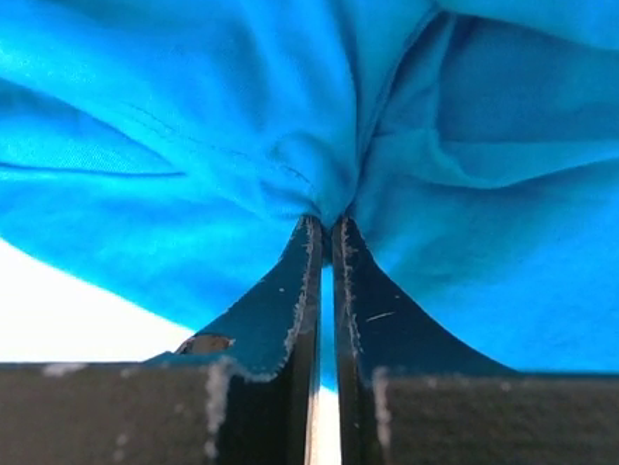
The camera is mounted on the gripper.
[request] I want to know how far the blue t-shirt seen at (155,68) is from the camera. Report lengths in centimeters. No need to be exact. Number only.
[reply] 16
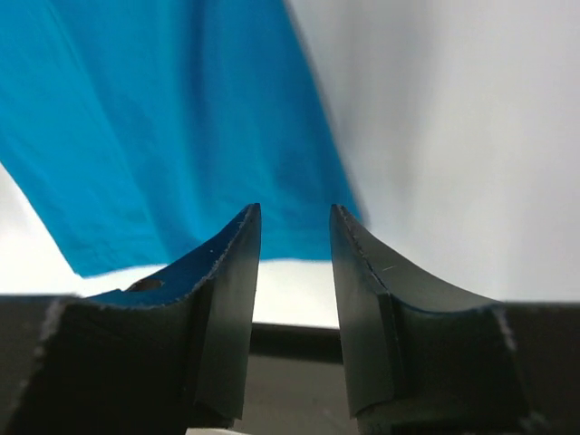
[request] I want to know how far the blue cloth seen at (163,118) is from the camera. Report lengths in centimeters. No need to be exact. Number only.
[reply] 19
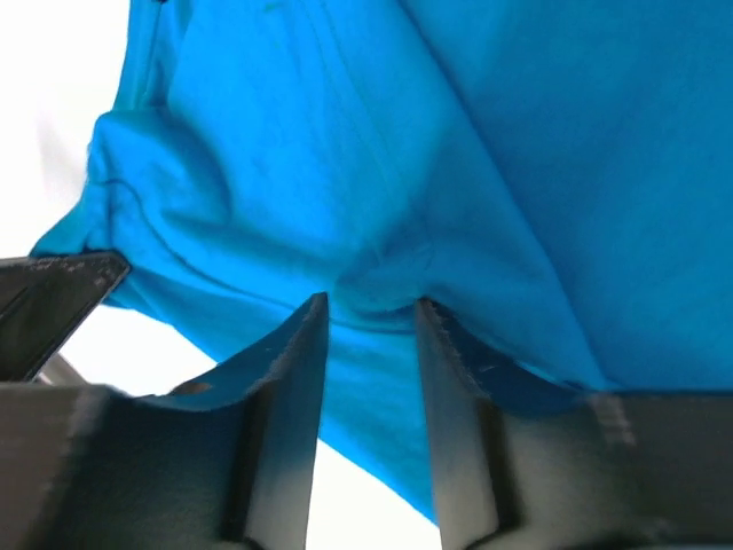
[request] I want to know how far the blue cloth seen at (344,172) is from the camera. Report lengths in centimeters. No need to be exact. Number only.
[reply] 15
